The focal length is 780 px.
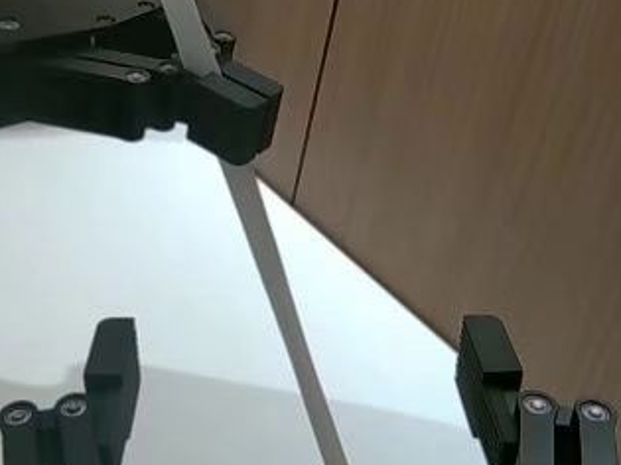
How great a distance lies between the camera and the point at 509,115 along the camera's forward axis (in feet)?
1.680

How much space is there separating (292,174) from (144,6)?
52.0 centimetres

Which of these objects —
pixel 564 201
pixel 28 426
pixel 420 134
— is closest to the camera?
pixel 28 426

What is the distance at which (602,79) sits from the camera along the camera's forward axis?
0.453 m

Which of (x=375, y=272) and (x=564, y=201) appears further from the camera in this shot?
(x=375, y=272)

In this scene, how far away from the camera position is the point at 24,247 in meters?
0.566

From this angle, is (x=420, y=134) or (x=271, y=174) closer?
(x=420, y=134)

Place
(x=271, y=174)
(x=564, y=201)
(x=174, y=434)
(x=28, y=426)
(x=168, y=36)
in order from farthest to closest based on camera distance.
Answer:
(x=271, y=174)
(x=564, y=201)
(x=174, y=434)
(x=168, y=36)
(x=28, y=426)

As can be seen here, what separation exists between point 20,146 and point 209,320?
291 millimetres

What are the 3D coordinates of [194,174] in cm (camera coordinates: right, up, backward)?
(-10.9, 5.5, -72.0)

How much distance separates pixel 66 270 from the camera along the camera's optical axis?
550 mm

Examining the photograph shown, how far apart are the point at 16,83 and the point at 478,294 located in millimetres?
428

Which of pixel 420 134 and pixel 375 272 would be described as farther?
pixel 375 272

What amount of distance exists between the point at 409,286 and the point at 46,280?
275mm

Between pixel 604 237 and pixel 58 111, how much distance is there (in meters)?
0.366

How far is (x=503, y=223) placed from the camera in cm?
53.2

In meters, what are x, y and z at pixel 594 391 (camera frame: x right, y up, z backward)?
(0.172, -0.096, -0.492)

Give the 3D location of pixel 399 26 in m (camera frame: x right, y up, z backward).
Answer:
(0.067, 0.156, -0.582)

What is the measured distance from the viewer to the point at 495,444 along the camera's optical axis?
15.2 centimetres

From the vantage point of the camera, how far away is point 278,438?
462 mm

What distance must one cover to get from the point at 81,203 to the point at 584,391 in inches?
15.87

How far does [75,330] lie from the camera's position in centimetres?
50.0

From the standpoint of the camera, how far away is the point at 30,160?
2.235 ft
